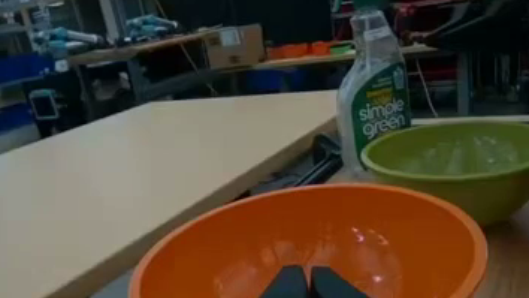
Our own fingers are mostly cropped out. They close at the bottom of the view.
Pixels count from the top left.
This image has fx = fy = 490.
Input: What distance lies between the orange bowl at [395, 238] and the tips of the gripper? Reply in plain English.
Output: Straight-line range from the fingertips to the orange bowl at [395, 238]: 10.6 in.
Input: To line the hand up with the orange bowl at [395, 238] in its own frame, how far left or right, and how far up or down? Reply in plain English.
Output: The in-plane displacement from the gripper axis to the orange bowl at [395, 238] amounts to 3.2 in right and 3.6 in down.
